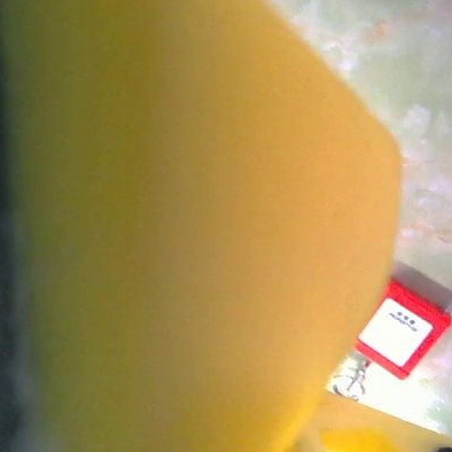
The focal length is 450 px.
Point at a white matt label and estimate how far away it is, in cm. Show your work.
Location: (395, 332)
Edges: (381, 355), (410, 311)
Size in the image = sqrt((410 - 381)^2 + (355 - 311)^2) = 53 px
True size ≈ 3.1 cm
Distance = focal length * true size / size in the image = 450 * 3.1 / 53 = 26.3 cm
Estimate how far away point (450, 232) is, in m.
0.252
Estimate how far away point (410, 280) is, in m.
0.265
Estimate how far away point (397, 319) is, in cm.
25.2
